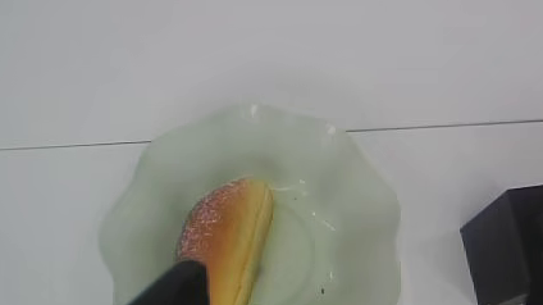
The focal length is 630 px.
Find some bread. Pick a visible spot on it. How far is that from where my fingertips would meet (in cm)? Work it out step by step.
Where the fingertips would meet: at (368, 304), depth ≈ 12.0 cm
Bread: at (229, 245), depth ≈ 45.5 cm
Ahead = object depth - fingertip depth = 45.5 - 12.0 = 33.5 cm
Right of the fingertips ≈ -9.4 cm
Down from the fingertips ≈ 4.6 cm
Distance = sqrt(ahead^2 + right^2 + down^2) = sqrt(33.5^2 + (-9.4)^2 + 4.6^2) = 35.1 cm
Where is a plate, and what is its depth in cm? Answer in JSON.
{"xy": [342, 235], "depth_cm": 52.1}
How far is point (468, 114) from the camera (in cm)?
60.3
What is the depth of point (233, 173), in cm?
52.2
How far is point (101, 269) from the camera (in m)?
0.492
